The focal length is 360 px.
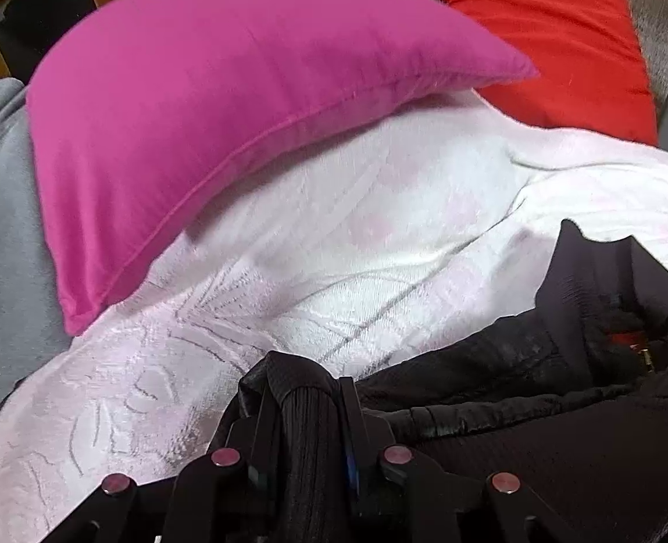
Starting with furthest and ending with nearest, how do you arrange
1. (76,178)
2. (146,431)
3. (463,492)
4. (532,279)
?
(532,279) → (146,431) → (76,178) → (463,492)

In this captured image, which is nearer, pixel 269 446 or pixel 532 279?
pixel 269 446

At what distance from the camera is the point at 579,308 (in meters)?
0.182

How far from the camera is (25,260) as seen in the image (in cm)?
23.4

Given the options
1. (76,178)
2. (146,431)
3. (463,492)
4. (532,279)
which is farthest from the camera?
(532,279)

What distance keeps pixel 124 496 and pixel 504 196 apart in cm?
32.2

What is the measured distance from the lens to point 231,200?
272 millimetres

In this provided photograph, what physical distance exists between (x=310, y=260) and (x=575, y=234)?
20.4 centimetres

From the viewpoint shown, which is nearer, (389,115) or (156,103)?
(156,103)

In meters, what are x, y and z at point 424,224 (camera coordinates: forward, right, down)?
(0.271, 0.070, -0.037)

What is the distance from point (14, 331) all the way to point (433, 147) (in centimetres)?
40.0

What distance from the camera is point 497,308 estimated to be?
228mm

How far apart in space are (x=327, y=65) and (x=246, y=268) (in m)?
0.167

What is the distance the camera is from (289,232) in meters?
0.274

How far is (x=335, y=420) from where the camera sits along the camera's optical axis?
0.316 feet

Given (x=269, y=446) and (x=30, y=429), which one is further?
(x=30, y=429)

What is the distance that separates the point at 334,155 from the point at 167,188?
0.456 feet

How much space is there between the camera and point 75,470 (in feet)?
0.561

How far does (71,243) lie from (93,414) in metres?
0.134

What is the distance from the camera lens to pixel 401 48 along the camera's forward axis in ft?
0.635

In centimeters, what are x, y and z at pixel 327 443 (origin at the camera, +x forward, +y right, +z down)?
(8.7, -0.1, 4.6)

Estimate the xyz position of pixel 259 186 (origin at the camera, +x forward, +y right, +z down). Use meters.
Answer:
(0.270, -0.058, -0.067)

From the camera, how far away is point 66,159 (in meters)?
0.154
